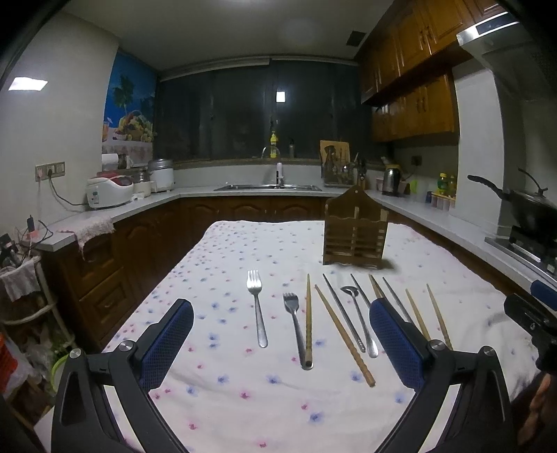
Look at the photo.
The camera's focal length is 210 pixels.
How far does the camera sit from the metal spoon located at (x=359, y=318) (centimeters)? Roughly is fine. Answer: I'd say 32 cm.
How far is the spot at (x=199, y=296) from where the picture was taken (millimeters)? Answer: Somewhere near 388 mm.
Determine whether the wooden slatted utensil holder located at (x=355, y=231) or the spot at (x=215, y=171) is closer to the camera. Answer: Should be the wooden slatted utensil holder located at (x=355, y=231).
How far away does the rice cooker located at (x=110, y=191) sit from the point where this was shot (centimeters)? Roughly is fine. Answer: About 103 cm from the camera.
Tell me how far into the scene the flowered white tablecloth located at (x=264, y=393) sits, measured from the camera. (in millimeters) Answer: About 196 mm.
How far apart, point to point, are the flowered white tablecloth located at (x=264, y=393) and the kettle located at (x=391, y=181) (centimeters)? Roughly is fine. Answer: Somewhere around 191 cm.
